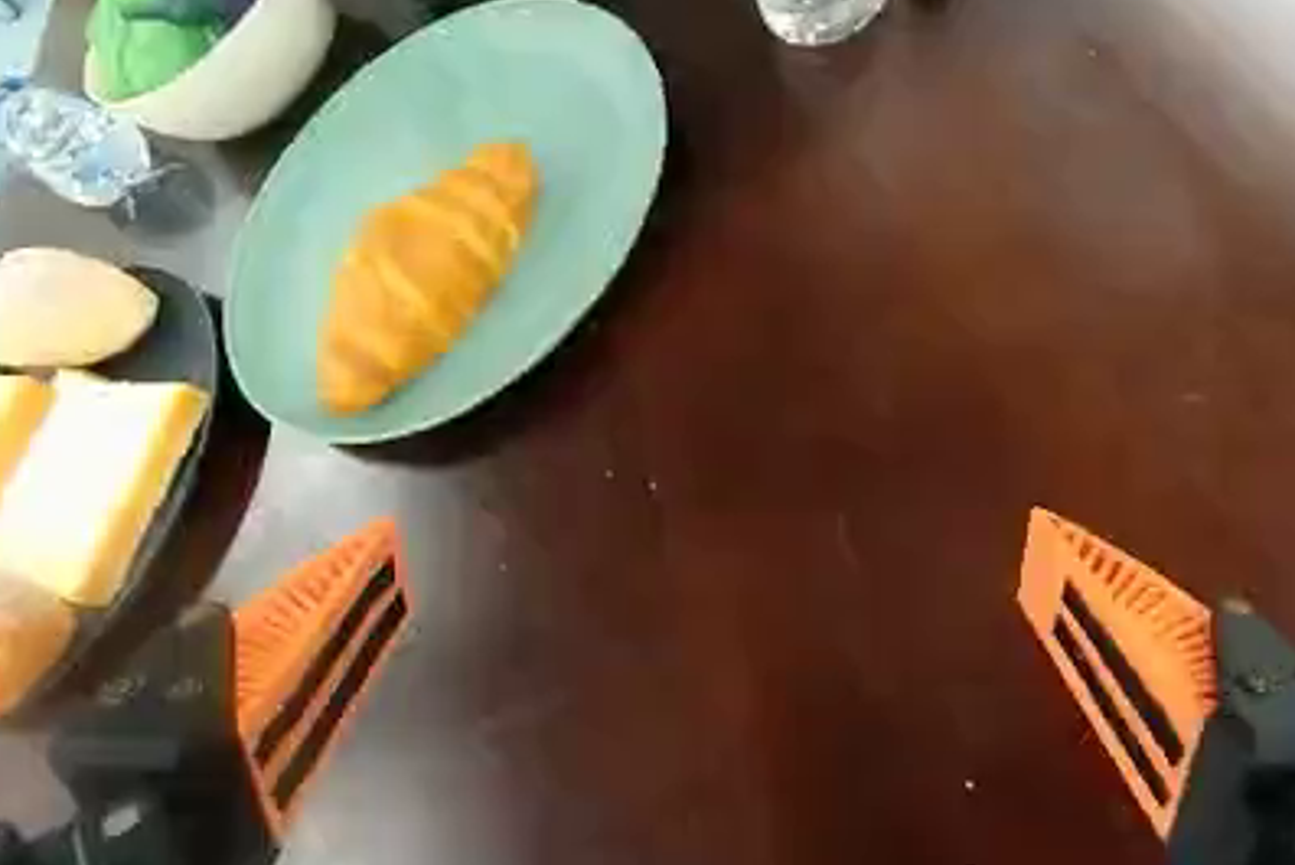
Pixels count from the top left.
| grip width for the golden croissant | 5.9 centimetres. |
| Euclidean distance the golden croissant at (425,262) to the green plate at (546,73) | 13.0 centimetres. |
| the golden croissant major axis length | 13.8 centimetres. |
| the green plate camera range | 39.1 centimetres. |
